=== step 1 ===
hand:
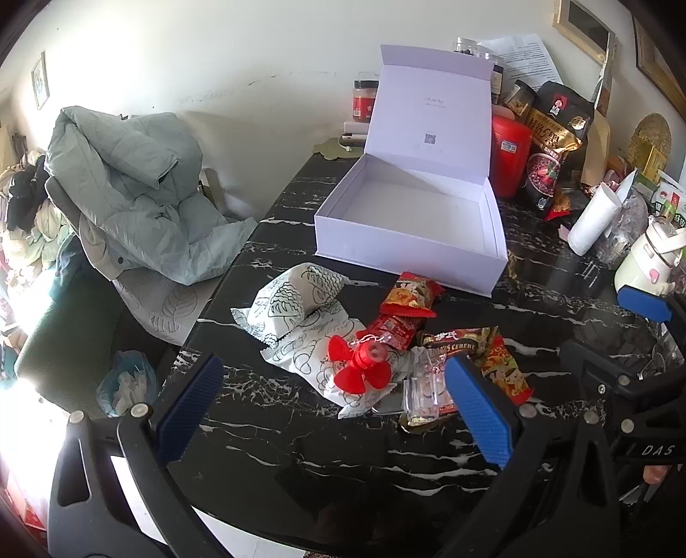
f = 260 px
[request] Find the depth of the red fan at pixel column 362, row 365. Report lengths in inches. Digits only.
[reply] 6.8
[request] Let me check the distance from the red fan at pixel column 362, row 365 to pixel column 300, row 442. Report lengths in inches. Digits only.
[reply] 3.5
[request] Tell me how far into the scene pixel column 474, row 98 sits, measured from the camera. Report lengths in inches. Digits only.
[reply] 14.3
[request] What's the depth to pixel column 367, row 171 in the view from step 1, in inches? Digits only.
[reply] 17.8
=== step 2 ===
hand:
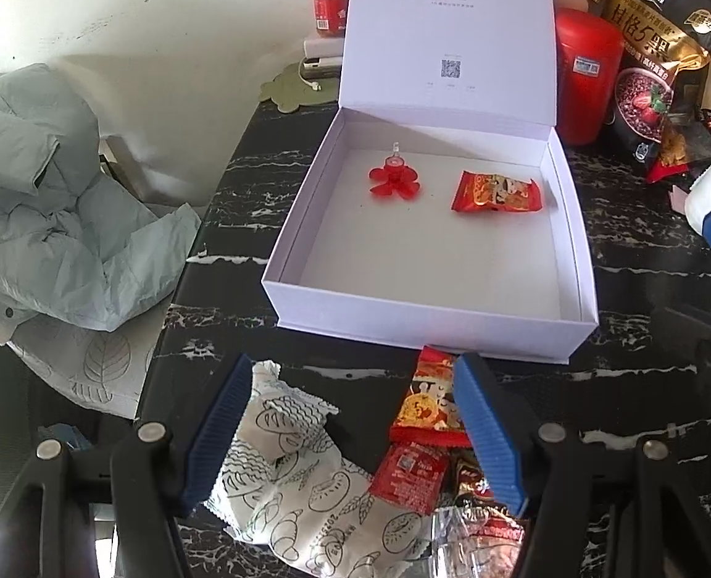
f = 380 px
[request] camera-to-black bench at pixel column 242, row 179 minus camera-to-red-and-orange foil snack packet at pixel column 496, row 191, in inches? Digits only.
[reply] 3.0
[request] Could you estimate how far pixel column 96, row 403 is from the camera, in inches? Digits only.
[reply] 21.9
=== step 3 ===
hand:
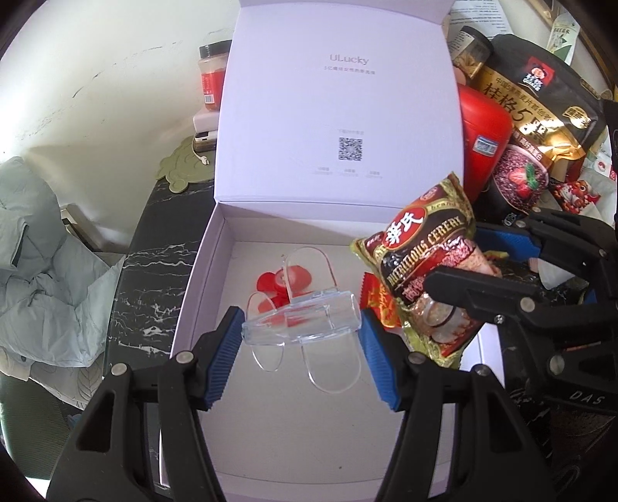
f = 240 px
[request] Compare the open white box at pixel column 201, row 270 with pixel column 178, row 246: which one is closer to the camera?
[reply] open white box at pixel column 201, row 270
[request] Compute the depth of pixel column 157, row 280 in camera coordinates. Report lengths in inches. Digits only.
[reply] 8.3
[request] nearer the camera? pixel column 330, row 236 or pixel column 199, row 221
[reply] pixel column 330, row 236
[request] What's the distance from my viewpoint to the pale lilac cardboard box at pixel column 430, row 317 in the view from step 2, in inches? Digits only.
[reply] 9.2
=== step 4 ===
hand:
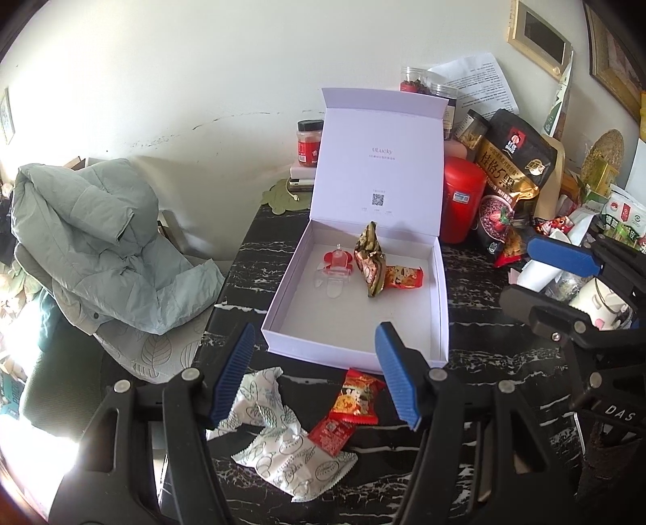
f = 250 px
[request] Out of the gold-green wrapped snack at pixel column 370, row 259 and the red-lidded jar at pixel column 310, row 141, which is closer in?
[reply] gold-green wrapped snack
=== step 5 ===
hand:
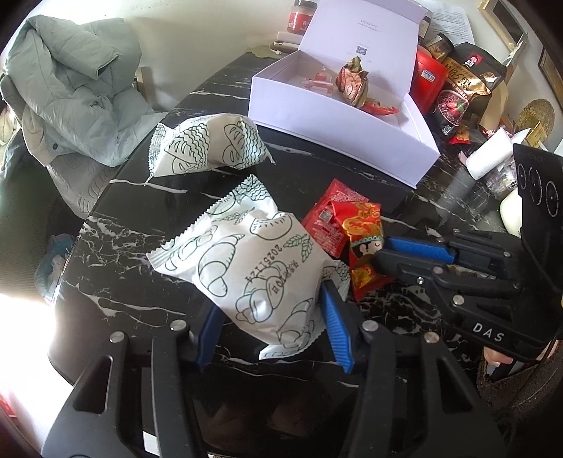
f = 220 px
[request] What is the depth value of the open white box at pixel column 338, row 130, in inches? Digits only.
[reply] 8.2
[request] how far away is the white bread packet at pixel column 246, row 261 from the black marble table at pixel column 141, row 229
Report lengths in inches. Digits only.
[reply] 4.2
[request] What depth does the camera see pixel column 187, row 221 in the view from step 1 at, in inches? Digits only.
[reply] 29.3
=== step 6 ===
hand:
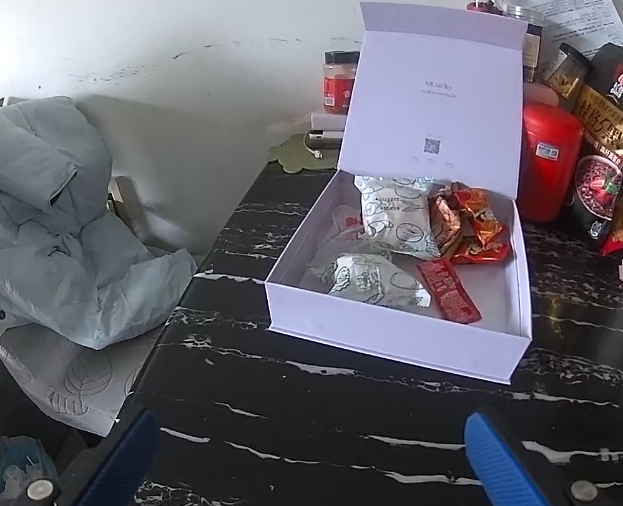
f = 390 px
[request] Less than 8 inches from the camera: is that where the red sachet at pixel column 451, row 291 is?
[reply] nope
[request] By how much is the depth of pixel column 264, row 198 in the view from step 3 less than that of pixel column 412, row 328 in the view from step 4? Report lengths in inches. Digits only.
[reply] 5.4
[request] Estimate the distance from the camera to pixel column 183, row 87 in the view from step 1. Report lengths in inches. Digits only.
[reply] 23.0
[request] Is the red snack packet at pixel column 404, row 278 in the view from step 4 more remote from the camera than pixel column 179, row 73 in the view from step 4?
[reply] nope
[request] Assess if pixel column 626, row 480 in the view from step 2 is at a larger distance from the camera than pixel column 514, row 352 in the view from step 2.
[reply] nope
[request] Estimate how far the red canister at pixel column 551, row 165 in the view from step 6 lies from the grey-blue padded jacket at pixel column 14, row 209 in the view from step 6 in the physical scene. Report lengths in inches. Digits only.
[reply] 35.1
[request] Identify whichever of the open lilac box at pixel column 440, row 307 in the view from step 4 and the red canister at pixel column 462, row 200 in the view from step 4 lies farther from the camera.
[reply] red canister
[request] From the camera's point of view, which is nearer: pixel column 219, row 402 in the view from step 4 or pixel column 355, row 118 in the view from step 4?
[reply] pixel column 219, row 402 in the view from step 4
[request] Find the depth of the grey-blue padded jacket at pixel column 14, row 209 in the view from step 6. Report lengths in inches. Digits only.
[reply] 22.8
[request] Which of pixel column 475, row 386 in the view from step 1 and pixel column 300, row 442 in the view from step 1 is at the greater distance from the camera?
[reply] pixel column 300, row 442 in the view from step 1
